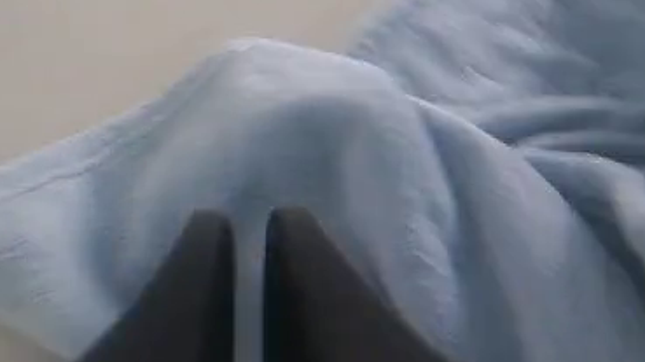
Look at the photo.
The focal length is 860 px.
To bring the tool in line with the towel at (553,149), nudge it right.
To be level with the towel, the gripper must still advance 24.3 cm.
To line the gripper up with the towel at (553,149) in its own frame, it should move 13.2 cm to the right and 8.8 cm down.
